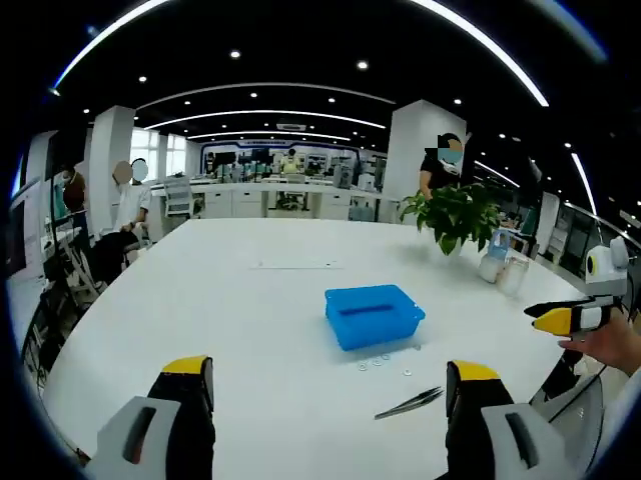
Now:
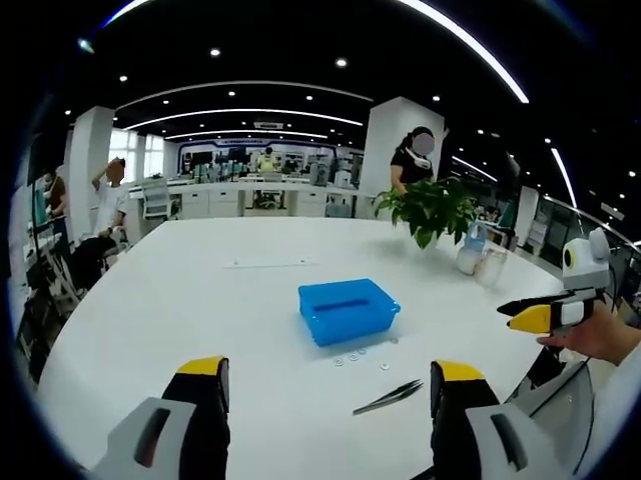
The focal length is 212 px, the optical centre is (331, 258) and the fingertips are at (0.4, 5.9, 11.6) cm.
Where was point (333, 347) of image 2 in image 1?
[357, 352]
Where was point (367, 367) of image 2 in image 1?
[390, 372]
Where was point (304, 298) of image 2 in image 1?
[331, 302]
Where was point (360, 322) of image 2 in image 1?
[384, 327]
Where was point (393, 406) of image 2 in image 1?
[414, 412]
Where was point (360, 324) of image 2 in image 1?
[384, 329]
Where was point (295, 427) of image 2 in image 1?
[317, 429]
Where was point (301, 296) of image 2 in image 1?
[328, 300]
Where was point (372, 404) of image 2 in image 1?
[394, 409]
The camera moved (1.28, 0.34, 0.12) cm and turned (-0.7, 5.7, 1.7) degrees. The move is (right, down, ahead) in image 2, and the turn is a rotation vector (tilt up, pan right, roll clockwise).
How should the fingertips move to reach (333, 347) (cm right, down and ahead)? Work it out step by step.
Same point in image 1: (357, 352)
Lens distortion: small
Without the rotation = (357, 352) rotated by (0.7, -5.7, -1.7) degrees = (338, 348)
Parallax in x = 338 - 333 = 5 px, too small to triangulate
Depth by eye ≈ 33.9 cm
Right of the camera ≈ 0.2 cm
Down from the camera ≈ 15.2 cm
From the fingertips = (right, down, depth) - fingertips = (0.2, 15.2, 33.9) - (0.4, 5.9, 11.6) = (-0.2, 9.3, 22.3) cm
Between the fingers? no
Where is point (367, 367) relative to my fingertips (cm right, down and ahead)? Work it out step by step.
Same point in image 1: (390, 372)
Lens distortion: too large to triangulate
Depth by eye ≈ 30.4 cm
Right of the camera ≈ 5.7 cm
Down from the camera ≈ 17.5 cm
From the fingertips = (right, down, depth) - fingertips = (5.7, 17.5, 30.4) - (0.4, 5.9, 11.6) = (5.3, 11.6, 18.8) cm
Between the fingers? no
